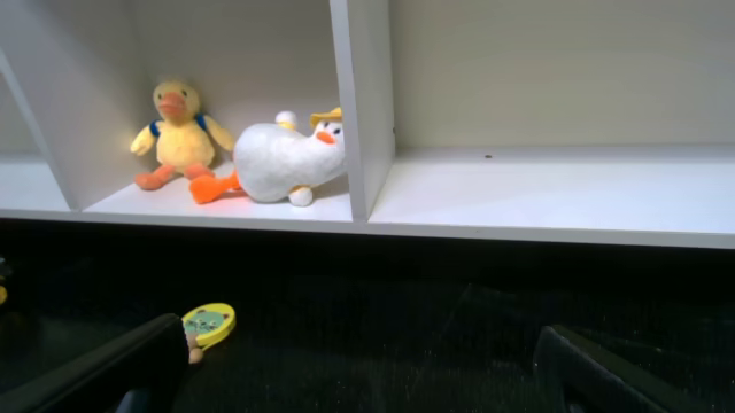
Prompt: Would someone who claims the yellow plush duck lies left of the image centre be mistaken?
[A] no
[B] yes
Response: [A] no

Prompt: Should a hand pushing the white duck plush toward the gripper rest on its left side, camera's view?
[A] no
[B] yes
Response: [B] yes

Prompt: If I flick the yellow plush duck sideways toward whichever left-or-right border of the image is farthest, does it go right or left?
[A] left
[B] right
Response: [B] right

